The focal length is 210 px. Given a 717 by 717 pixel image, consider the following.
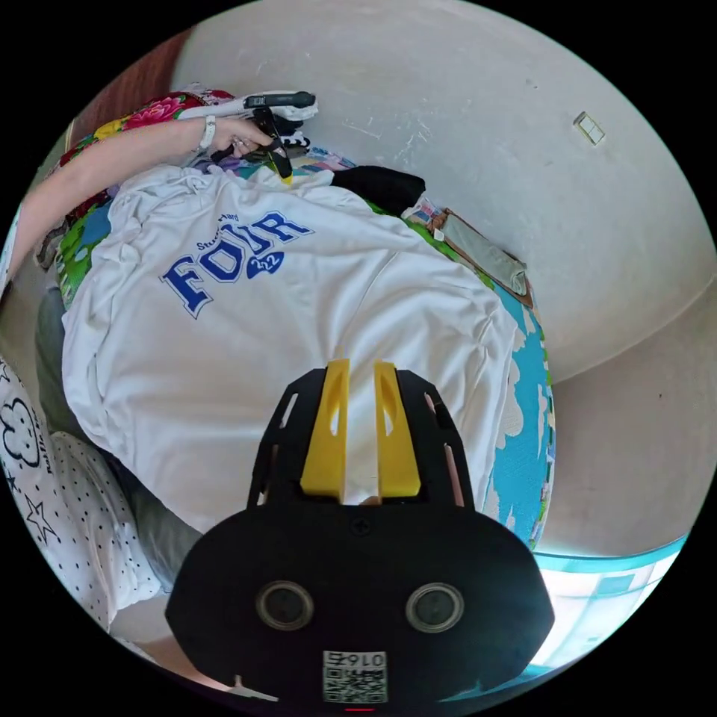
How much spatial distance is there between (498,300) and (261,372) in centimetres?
50.4

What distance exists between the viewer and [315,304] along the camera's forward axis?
0.275m

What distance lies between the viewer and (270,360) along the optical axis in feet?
0.749

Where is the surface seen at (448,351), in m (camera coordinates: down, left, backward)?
(-0.018, -0.131, -0.302)

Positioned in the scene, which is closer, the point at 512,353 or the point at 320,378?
the point at 320,378

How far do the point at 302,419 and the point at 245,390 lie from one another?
164mm

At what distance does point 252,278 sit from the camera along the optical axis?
0.258 meters

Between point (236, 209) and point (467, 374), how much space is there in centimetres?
52.2

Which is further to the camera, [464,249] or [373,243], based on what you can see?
[464,249]

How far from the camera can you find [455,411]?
270mm

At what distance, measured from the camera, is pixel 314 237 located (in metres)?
0.327

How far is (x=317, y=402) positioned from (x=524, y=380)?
1.570 feet

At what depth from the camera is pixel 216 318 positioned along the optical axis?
0.733ft

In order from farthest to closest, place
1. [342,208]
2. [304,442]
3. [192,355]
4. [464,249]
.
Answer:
[464,249] > [342,208] > [192,355] > [304,442]

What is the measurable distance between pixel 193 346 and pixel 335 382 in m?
0.216

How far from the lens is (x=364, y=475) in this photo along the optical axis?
20.7 centimetres

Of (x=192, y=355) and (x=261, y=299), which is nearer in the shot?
(x=192, y=355)

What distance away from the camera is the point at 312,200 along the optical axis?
0.371 m

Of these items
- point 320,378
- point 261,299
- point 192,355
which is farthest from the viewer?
point 261,299

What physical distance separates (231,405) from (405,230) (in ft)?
1.517

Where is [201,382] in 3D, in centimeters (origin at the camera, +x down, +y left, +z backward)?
(2.0, 17.8, -19.5)

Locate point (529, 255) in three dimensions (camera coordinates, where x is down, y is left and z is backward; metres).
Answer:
(-0.465, -0.725, -0.671)

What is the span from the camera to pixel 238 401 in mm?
202
